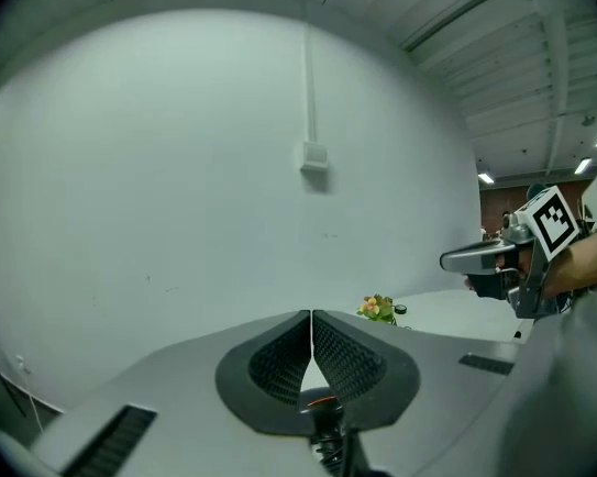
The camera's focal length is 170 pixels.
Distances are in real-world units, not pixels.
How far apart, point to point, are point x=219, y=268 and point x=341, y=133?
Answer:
I get 62.8 cm.
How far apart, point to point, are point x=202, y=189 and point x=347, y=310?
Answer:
I get 64.8 cm.
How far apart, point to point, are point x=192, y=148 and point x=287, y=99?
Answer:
I get 35.3 cm.
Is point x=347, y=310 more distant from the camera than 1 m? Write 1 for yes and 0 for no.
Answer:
0
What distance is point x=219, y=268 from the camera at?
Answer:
Maybe 44.4 cm.
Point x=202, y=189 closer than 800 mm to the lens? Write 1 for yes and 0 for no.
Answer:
1
